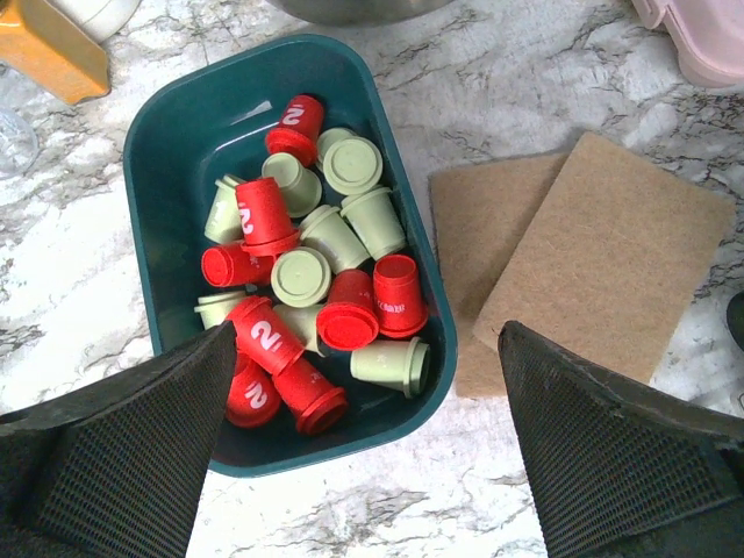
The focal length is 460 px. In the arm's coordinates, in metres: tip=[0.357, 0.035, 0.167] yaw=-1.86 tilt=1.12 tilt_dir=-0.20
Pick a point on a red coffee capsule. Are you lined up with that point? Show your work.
Red coffee capsule: pixel (399, 299)
Spot straight below the gripper: (403, 360)
Offset right in the picture ≈ 0.000 m
Offset up in the picture ≈ 0.034 m
Picture right, in the arm's axes = (cos(yaw), sin(yaw)) = (cos(-1.86), sin(-1.86)) = (-0.285, -0.958)
Picture up, in the arm's axes = (-sin(yaw), cos(yaw)) = (0.958, -0.285)
Move = offset right × picture right + offset up × picture up = 0.000 × (-0.285, -0.958) + 0.034 × (0.958, -0.285) = (0.033, -0.010) m
Target = tip + move = (0.357, 0.035) + (0.033, -0.010) = (0.390, 0.025) m
Distance to move = √(0.033² + (-0.010)²) = 0.034 m
Lined up (within 0.02 m)? 0.034 ≥ 0.02, so no
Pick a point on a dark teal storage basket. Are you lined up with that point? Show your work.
Dark teal storage basket: pixel (202, 128)
Spot straight below the gripper: (403, 360)
Offset right in the picture ≈ -0.137 m
Offset up in the picture ≈ 0.163 m
Picture right, in the arm's axes = (cos(yaw), sin(yaw)) = (cos(-1.86), sin(-1.86)) = (-0.285, -0.958)
Picture up, in the arm's axes = (-sin(yaw), cos(yaw)) = (0.958, -0.285)
Move = offset right × picture right + offset up × picture up = -0.137 × (-0.285, -0.958) + 0.163 × (0.958, -0.285) = (0.195, 0.085) m
Target = tip + move = (0.357, 0.035) + (0.195, 0.085) = (0.552, 0.120) m
Distance to move = √(0.195² + 0.085²) = 0.213 m
Lined up (within 0.02 m)? 0.213 ≥ 0.02, so no
